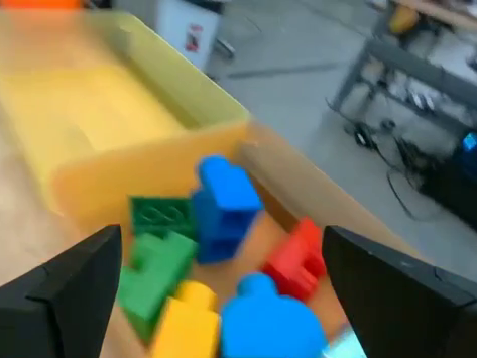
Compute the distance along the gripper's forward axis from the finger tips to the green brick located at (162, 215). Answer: 13.5 cm more.
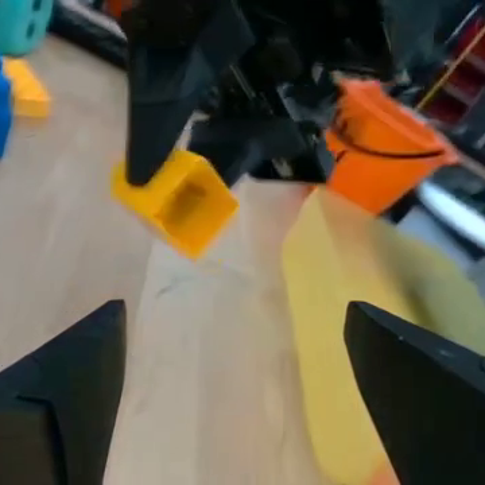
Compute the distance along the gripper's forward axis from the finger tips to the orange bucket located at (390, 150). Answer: 39.0 cm more.
